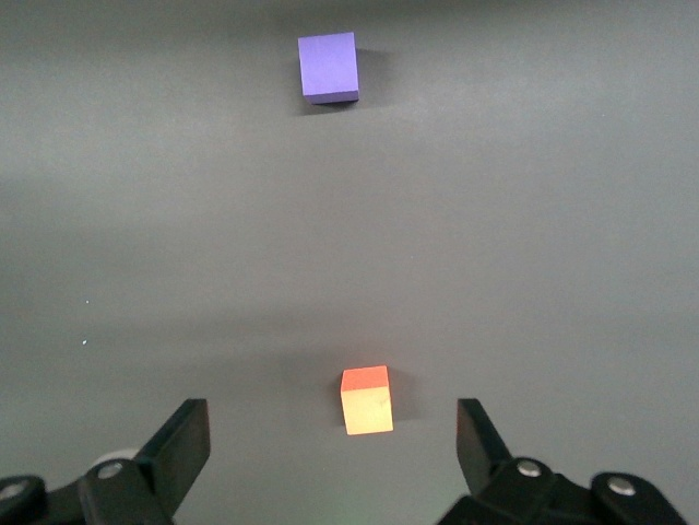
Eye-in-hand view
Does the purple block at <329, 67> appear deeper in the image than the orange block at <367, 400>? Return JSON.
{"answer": false}
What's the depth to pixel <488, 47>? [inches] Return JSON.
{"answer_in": 19.6}
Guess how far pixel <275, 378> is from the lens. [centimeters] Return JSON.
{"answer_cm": 59.6}
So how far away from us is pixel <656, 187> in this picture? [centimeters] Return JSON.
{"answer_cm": 52.0}
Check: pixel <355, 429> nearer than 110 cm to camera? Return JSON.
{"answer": true}
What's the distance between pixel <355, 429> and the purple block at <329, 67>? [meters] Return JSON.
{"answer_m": 0.435}
